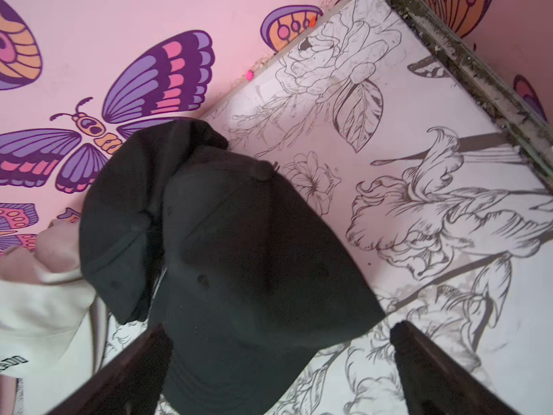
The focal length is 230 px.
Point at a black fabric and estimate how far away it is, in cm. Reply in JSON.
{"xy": [265, 294], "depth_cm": 12.8}
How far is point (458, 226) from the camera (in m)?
0.16
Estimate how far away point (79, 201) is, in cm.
41.7
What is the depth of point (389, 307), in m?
0.17
